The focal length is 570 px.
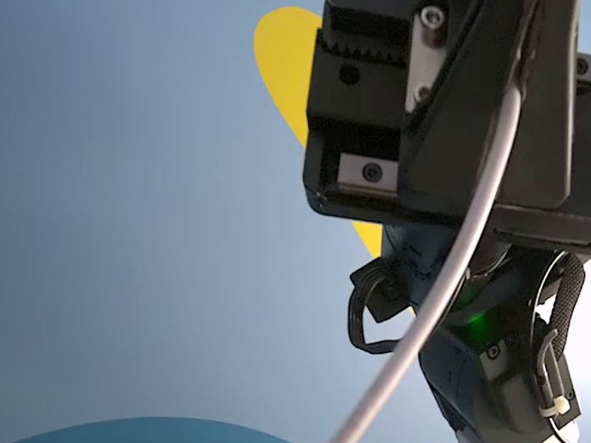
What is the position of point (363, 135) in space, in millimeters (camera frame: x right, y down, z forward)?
(22, -24, 188)

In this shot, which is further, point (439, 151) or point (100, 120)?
point (100, 120)

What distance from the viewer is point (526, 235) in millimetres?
169

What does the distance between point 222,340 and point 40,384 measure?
0.164m

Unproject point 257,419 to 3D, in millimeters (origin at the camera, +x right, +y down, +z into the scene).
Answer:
(-41, 196, 613)

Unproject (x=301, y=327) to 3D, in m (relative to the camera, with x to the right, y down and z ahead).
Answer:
(0.007, 0.104, 0.613)

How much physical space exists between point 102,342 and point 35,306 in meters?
0.060

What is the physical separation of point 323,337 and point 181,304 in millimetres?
140

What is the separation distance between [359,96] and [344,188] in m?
0.025

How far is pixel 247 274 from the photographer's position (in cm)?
61.0

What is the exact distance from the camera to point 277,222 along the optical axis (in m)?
0.609

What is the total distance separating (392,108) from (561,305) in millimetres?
135

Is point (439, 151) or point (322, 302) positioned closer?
point (439, 151)

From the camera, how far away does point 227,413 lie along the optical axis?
611mm

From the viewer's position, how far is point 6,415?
1.980 feet

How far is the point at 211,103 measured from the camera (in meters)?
0.605

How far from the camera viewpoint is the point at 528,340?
0.250m

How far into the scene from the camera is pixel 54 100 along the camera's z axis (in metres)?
0.601

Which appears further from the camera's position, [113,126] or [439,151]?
[113,126]

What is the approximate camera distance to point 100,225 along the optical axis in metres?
0.605

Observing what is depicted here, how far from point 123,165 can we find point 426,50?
468 mm
